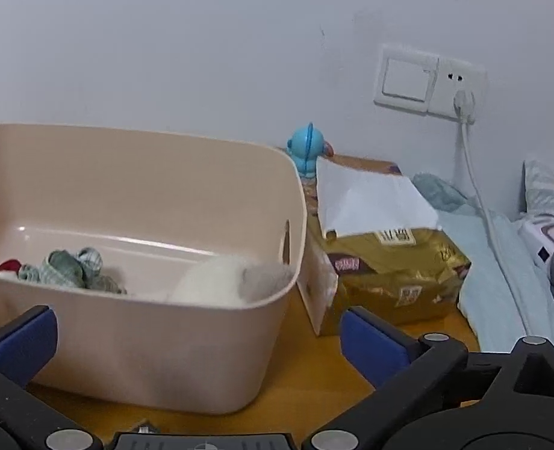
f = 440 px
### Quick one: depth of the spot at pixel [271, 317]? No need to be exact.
Maybe 0.23 m.

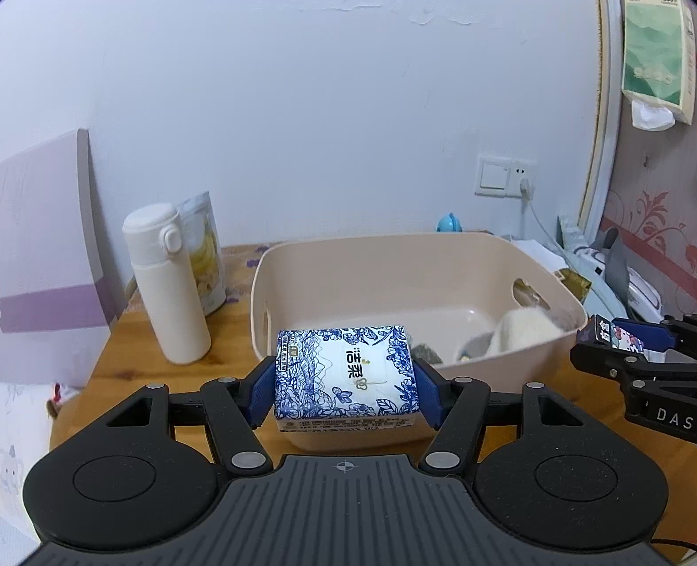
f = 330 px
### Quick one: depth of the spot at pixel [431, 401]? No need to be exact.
Maybe 0.11 m.

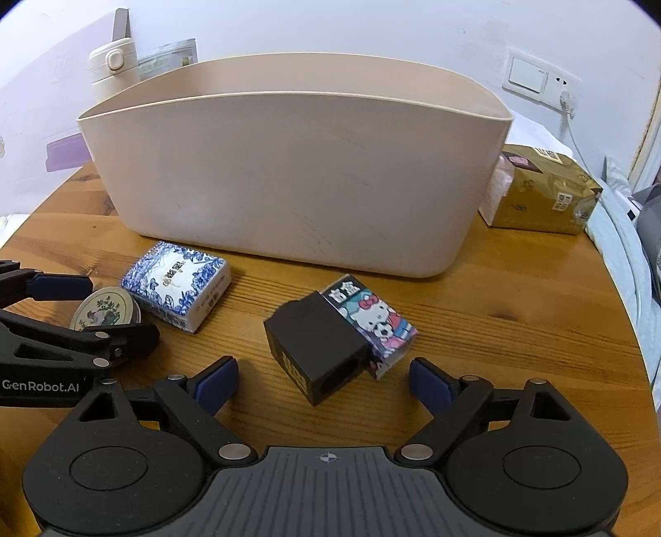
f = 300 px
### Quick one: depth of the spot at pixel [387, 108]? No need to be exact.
Maybe 0.11 m.

